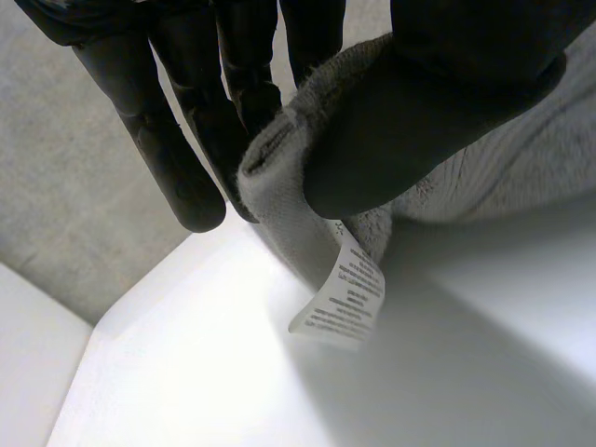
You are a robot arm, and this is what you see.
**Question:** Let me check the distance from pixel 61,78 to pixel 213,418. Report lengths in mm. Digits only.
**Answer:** 490

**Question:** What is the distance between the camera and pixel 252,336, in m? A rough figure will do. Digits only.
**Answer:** 0.28

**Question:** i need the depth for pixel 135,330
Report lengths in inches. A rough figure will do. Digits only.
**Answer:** 18

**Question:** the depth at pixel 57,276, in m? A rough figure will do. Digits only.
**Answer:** 0.56

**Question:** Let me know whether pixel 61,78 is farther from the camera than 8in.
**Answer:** Yes.

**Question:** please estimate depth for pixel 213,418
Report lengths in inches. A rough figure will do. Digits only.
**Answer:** 9

